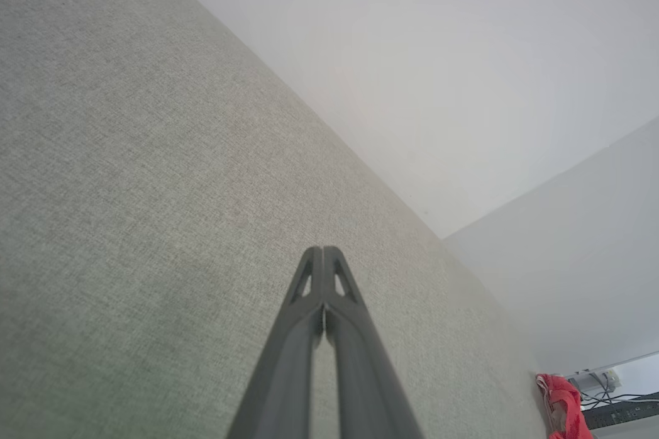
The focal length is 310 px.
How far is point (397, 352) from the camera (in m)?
0.249
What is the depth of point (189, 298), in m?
0.160
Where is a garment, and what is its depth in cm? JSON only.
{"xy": [563, 404], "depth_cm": 41.0}
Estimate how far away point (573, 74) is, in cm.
48.4
